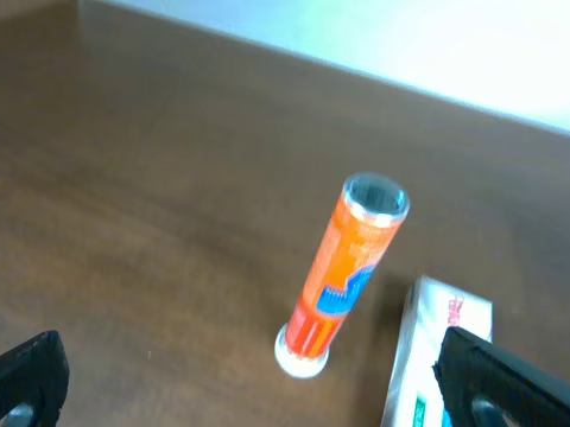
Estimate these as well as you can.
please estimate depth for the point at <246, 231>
321 mm.
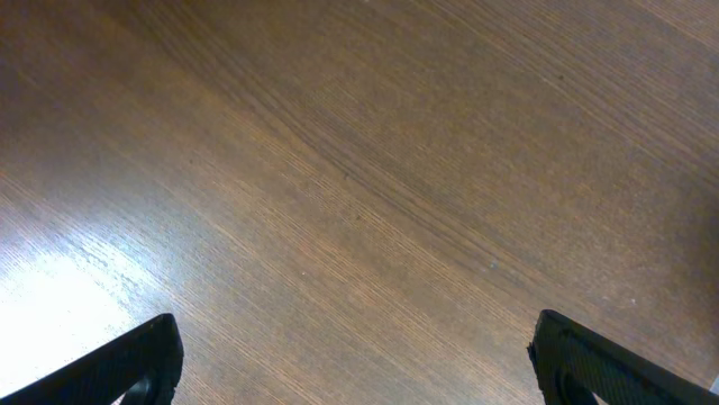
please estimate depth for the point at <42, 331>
339 mm.
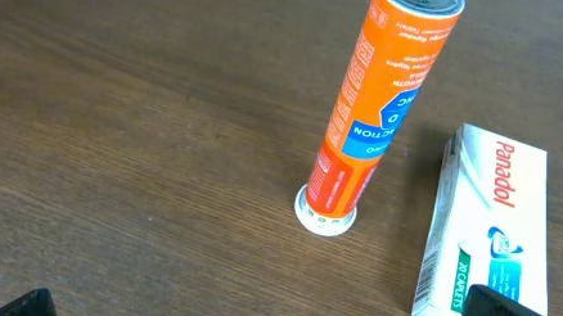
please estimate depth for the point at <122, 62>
291 mm.
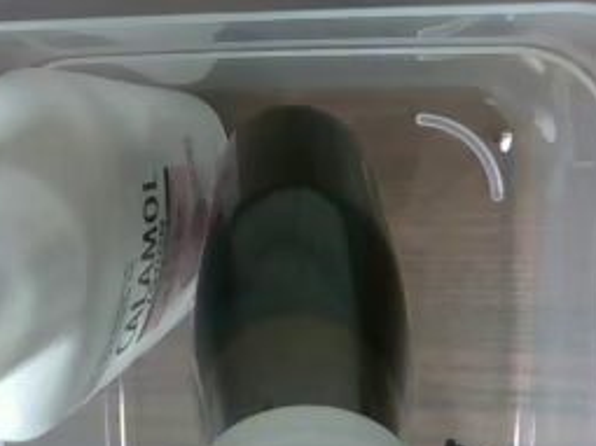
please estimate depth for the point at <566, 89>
203 mm.
